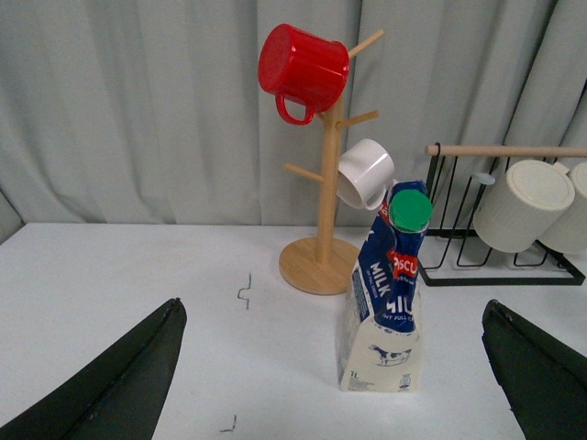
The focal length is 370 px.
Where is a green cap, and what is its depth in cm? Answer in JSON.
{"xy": [410, 210], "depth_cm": 26.9}
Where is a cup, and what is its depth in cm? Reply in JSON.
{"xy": [303, 69], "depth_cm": 34.7}
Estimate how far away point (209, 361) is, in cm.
39.2
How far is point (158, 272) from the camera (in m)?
0.519
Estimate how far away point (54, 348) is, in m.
0.405
